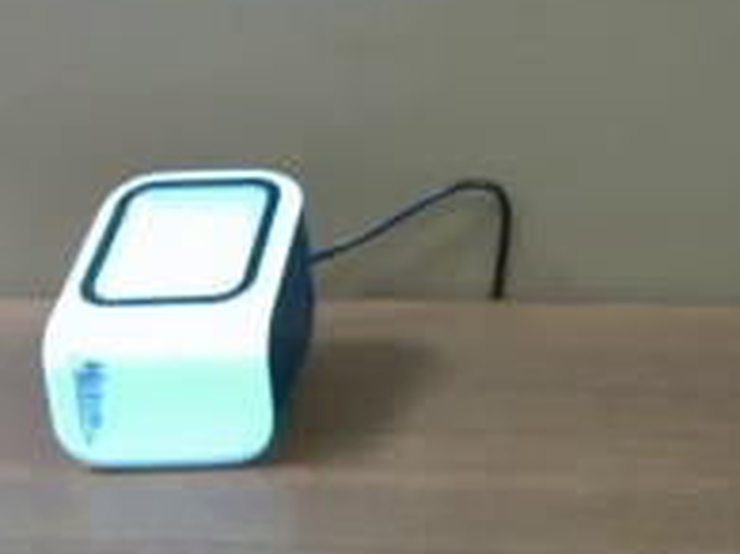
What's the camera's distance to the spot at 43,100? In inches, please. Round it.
roughly 27 in
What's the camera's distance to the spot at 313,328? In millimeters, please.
roughly 595 mm
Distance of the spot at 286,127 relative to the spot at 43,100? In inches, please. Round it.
roughly 5 in
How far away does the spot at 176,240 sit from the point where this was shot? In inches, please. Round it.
roughly 22 in
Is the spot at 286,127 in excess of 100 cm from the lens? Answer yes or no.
no
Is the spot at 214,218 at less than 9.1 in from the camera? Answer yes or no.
no
